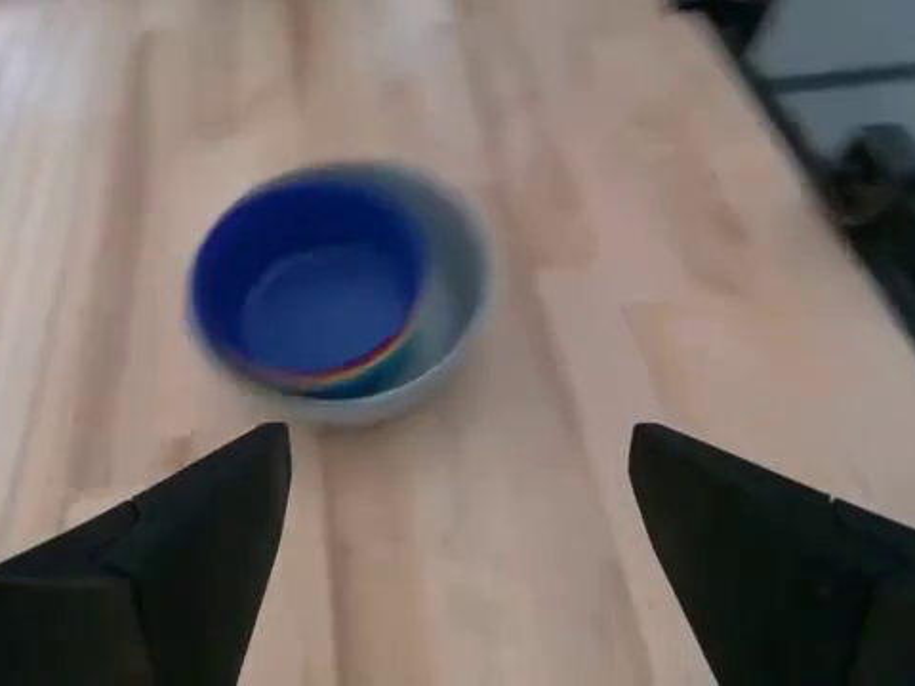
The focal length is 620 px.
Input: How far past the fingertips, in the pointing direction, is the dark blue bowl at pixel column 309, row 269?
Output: 10.0 inches
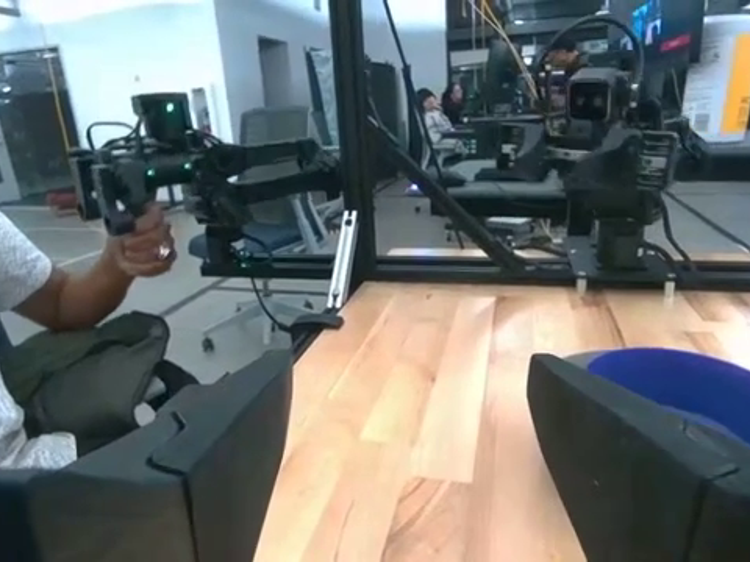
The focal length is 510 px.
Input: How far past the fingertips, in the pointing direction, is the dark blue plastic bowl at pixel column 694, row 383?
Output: 8.6 inches
